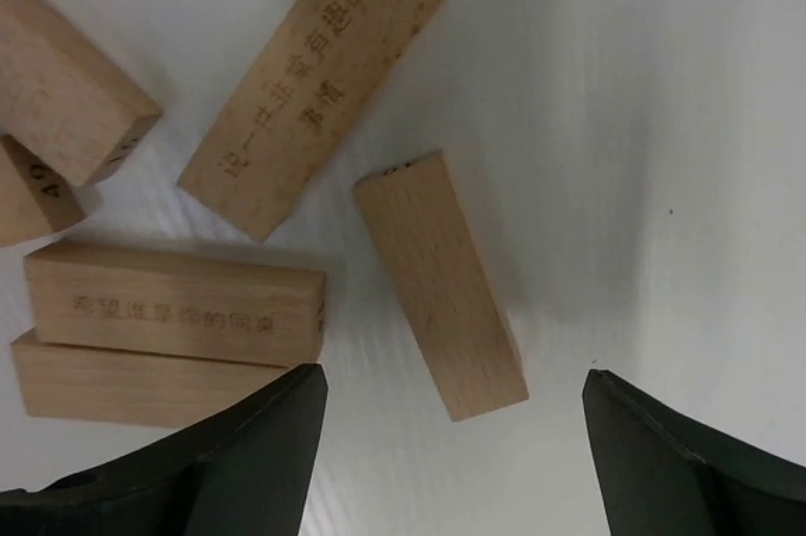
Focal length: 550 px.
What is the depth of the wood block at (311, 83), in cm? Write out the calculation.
Actual size ≈ 2.4 cm
Opposite edges: (264, 50), (357, 117)
Size in the image = √((357 - 264)² + (117 - 50)²) = 115 px
Depth = focal length · actual size / size in the image = 550 · 2.4 / 115 = 11.5 cm
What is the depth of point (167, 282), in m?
0.14
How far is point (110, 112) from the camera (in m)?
0.12
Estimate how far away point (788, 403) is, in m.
0.18
